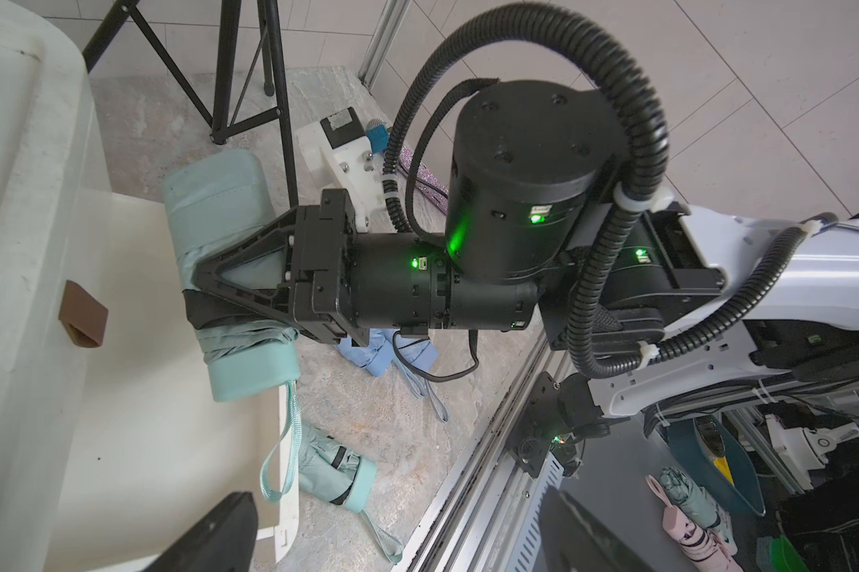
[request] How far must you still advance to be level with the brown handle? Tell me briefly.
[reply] About 0.099 m along the axis.
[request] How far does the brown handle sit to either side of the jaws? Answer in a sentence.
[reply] My estimate is 0.169 m left.
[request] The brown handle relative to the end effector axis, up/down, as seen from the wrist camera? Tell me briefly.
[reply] 0.007 m up.
